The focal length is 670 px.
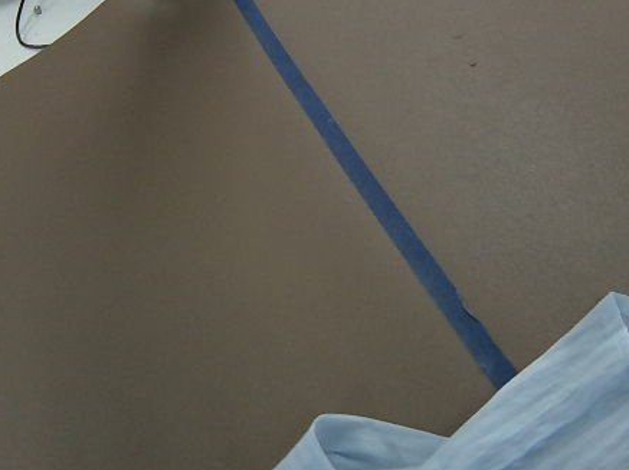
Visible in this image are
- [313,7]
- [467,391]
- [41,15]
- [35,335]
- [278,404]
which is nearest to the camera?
[467,391]

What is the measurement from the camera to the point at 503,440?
8.85 inches

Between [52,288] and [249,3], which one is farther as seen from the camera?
[249,3]

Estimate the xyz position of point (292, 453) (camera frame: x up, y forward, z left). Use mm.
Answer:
(-75, 232, 7)

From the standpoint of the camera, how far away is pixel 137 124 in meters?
0.380

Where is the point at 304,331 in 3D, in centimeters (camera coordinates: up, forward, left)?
(-4.0, 27.8, 0.4)

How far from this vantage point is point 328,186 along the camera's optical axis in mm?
309

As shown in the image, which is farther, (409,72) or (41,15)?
(41,15)

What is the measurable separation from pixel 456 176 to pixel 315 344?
94mm

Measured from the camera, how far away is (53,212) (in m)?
0.368

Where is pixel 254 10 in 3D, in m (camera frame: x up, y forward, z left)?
(0.133, 0.390, 0.036)

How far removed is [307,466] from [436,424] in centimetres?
4.9

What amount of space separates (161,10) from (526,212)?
0.275 m

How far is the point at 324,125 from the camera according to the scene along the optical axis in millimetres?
328

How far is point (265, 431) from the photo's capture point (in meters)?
0.263

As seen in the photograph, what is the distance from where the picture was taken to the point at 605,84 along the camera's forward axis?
284 mm

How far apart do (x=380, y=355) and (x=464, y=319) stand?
0.035 metres

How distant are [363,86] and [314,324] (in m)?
0.126

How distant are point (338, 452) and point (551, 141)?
0.503 ft

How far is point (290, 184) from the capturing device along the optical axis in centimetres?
31.8

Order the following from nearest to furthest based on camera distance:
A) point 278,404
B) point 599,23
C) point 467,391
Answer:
1. point 467,391
2. point 278,404
3. point 599,23

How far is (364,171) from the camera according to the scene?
1.004 ft

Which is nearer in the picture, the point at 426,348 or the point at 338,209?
the point at 426,348
